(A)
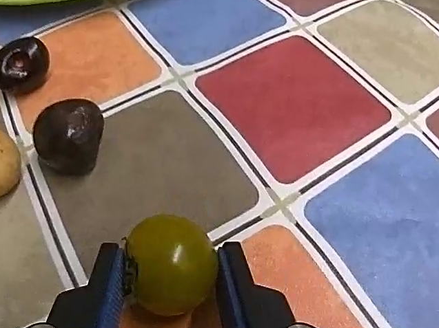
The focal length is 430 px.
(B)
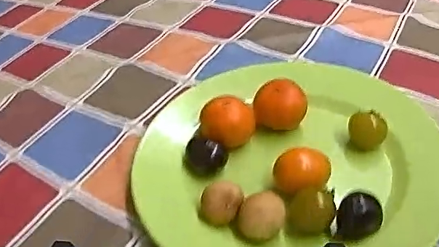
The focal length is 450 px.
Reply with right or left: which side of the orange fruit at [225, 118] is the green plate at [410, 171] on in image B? right
